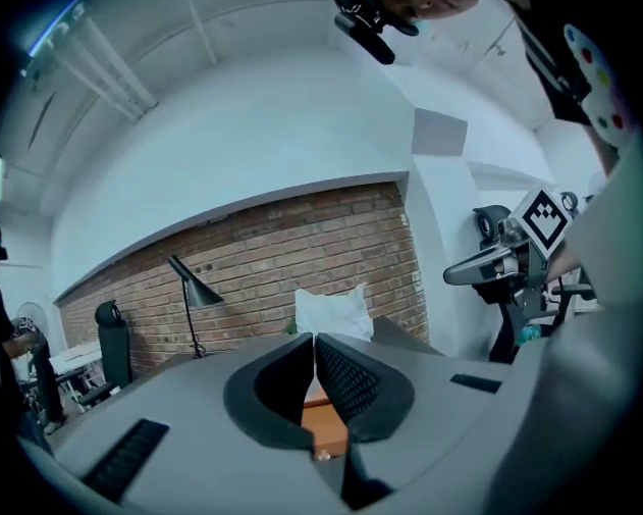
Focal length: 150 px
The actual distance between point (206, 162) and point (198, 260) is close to 51.1cm.
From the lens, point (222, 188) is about 58.0cm away.
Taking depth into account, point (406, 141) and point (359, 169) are 30.3cm apart.
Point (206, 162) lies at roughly 58.0cm from the camera.
